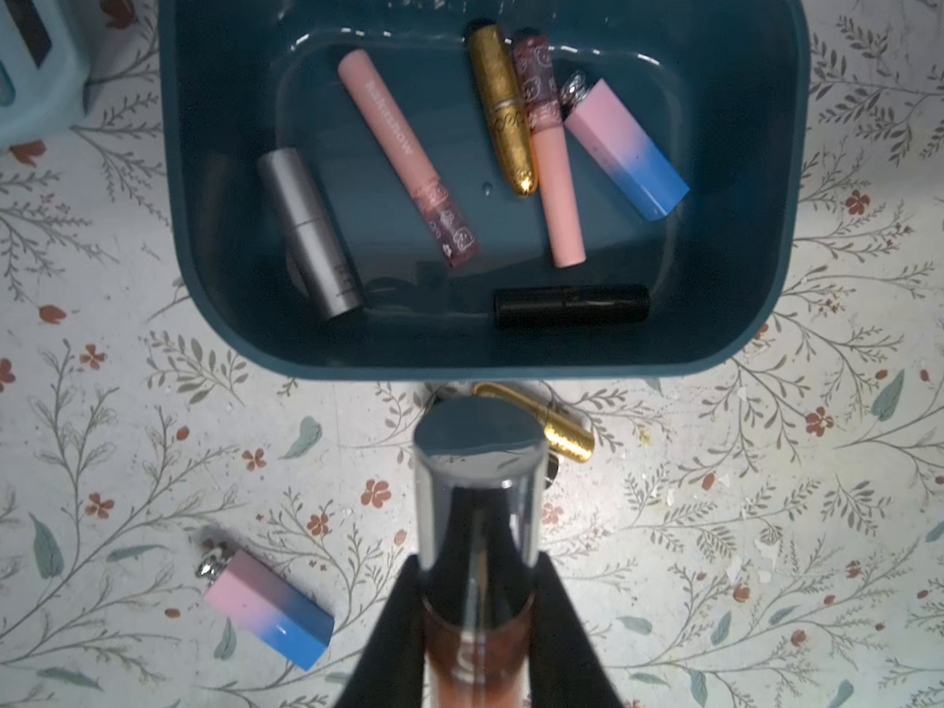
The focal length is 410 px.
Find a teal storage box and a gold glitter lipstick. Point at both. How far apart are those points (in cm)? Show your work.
Teal storage box: pixel (695, 42), depth ≈ 19.2 cm
Gold glitter lipstick: pixel (495, 75), depth ≈ 19.5 cm
Gap across the image ≈ 9.4 cm
Depth gap = 19.5 − 19.2 = 0.3 cm
Total distance = √(gap across the image² + depth gap²) = √(9.4² + 0.3²) = 9.4 cm
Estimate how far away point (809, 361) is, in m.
0.255
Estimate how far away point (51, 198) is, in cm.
19.9
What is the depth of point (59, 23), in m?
0.153
